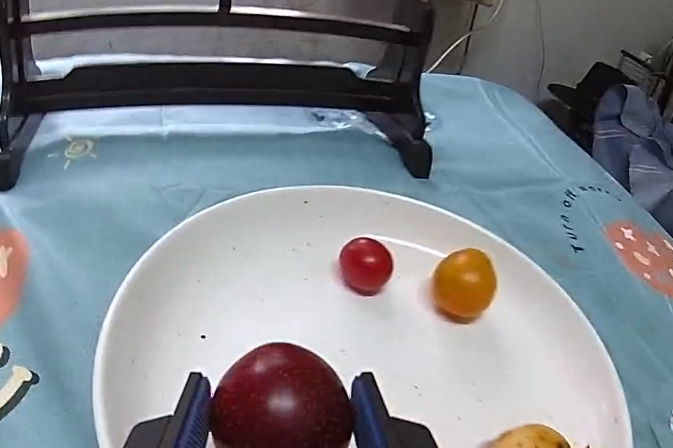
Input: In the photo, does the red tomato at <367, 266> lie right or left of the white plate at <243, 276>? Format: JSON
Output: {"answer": "right"}
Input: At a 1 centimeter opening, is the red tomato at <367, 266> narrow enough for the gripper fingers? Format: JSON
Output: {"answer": false}
